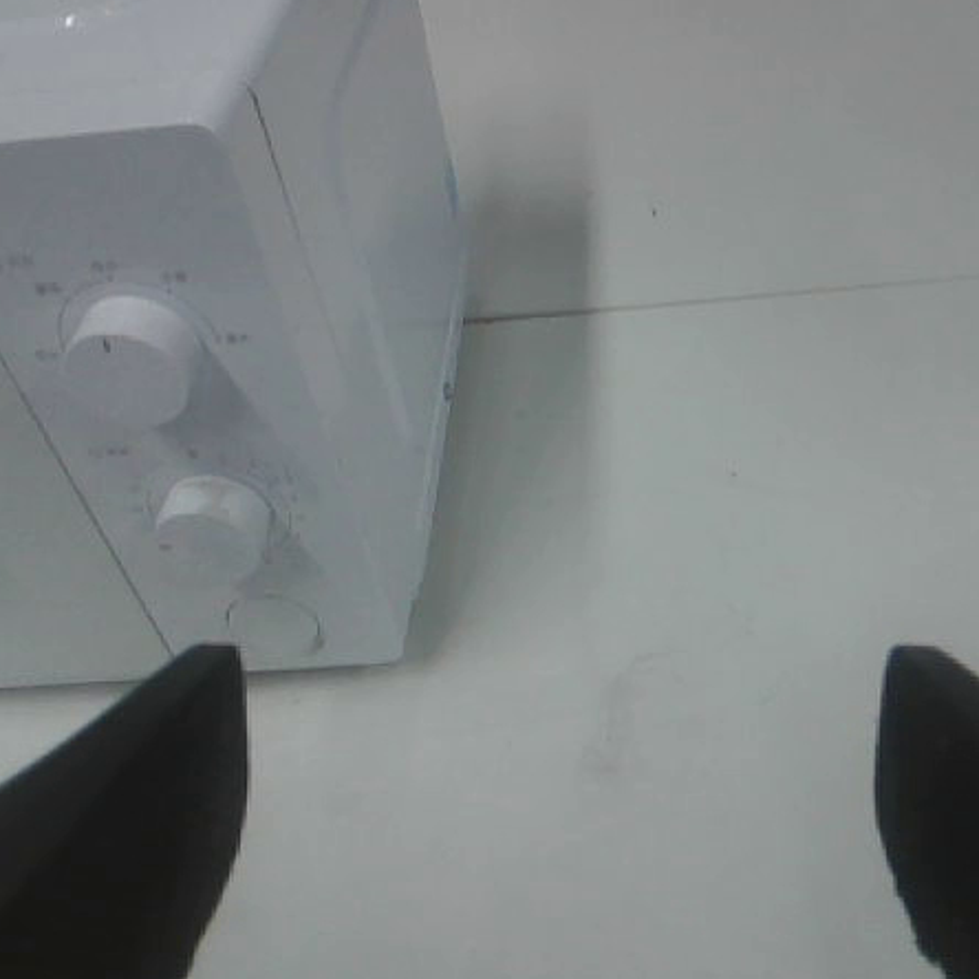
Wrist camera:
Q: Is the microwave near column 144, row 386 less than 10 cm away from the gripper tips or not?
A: No.
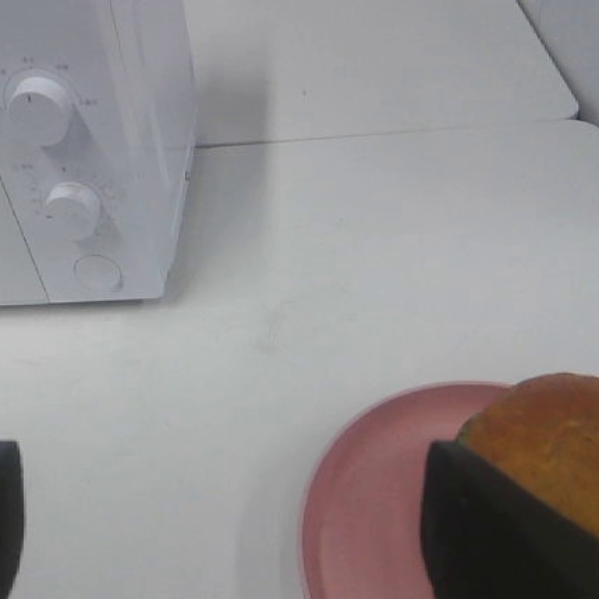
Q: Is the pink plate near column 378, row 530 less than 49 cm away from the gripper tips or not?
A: Yes.
